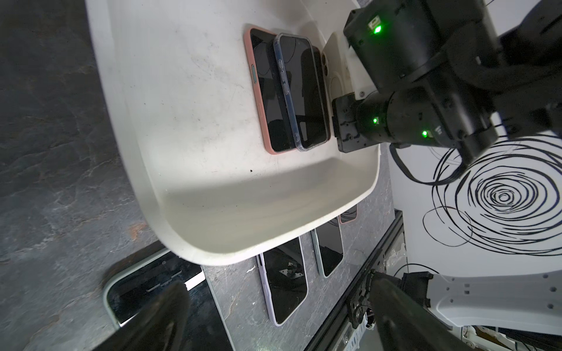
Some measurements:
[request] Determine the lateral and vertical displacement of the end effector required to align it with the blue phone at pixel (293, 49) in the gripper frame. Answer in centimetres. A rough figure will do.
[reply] To center the blue phone at pixel (293, 49) on the tool axis, the gripper moves 2 centimetres right and 11 centimetres up.
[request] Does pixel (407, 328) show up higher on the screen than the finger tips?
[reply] No.
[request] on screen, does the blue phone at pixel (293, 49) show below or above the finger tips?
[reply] The blue phone at pixel (293, 49) appears above the finger tips in the camera image.
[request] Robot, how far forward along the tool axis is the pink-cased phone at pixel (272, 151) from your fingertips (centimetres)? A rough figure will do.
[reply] Projected onto the approach axis, the distance from the fingertips to the pink-cased phone at pixel (272, 151) comes to 19 centimetres.
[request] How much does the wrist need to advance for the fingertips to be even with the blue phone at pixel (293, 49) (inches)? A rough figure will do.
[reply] Measured along the approach axis, the fingertips are short of the blue phone at pixel (293, 49) by 10 inches.
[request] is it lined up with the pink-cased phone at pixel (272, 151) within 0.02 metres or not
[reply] Yes
